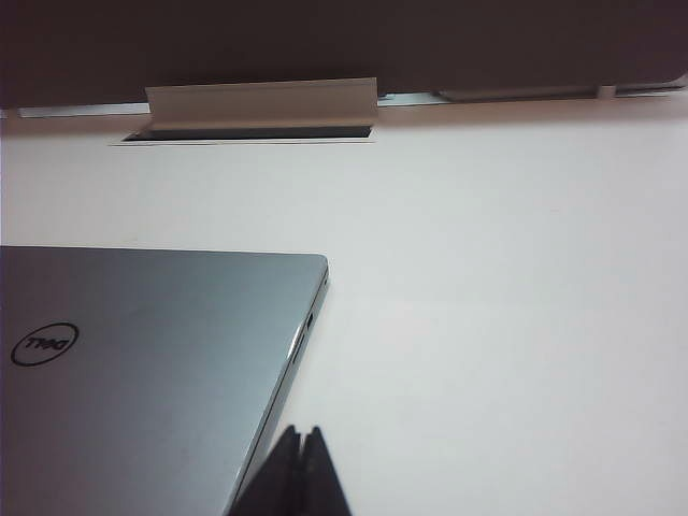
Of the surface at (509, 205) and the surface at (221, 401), the surface at (509, 205) is lower.
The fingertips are 14 cm off the work surface.
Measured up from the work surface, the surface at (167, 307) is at 2 cm.
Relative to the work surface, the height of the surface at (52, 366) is 2 cm.
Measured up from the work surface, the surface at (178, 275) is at 2 cm.
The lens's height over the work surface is 22 cm.
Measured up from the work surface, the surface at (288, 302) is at 2 cm.
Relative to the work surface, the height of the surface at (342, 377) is 0 cm.
